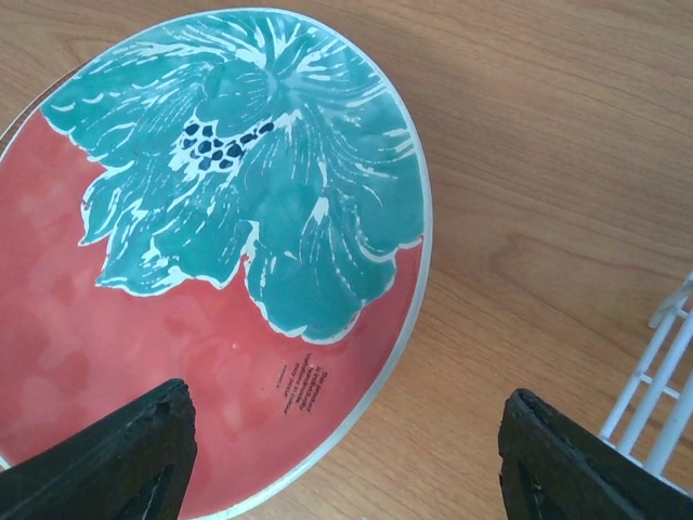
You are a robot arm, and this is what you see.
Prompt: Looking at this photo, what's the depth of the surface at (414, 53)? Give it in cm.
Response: Estimated at 24.0 centimetres.

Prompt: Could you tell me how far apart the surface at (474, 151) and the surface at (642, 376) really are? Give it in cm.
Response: About 12.9 centimetres apart.

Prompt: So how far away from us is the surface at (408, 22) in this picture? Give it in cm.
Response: About 24.6 centimetres.

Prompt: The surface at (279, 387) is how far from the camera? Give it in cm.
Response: Roughly 15.2 centimetres from the viewpoint.

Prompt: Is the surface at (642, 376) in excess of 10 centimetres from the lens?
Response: Yes

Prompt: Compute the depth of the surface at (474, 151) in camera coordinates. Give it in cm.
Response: Roughly 22.0 centimetres.

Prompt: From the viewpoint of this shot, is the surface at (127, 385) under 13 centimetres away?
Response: No

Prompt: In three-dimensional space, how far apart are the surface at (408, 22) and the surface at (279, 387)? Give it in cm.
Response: They're about 21.5 centimetres apart.

